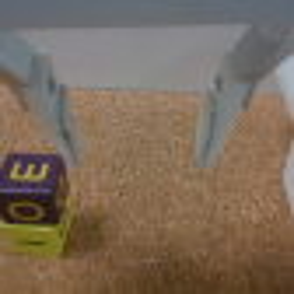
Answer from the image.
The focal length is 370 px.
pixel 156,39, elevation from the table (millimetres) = 56
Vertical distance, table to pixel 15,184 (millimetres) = 68
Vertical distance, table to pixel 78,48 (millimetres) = 43
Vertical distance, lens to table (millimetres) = 243
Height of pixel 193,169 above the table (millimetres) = 0
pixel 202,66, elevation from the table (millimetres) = 31
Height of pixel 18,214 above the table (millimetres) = 47
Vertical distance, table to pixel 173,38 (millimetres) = 59
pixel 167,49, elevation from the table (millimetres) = 46
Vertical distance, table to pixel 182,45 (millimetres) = 52
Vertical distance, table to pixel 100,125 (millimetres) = 0
